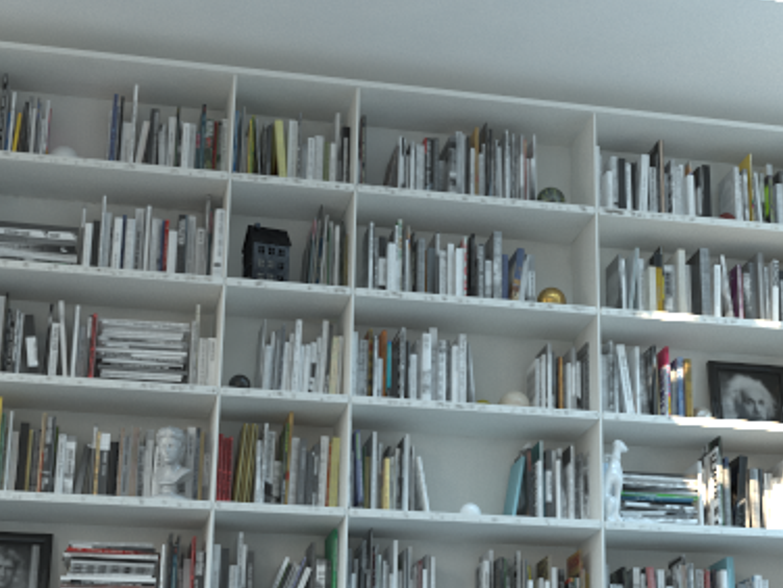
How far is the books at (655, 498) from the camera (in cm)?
631.2
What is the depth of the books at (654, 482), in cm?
633.0
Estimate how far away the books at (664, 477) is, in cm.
633.8
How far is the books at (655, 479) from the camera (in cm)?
633.4
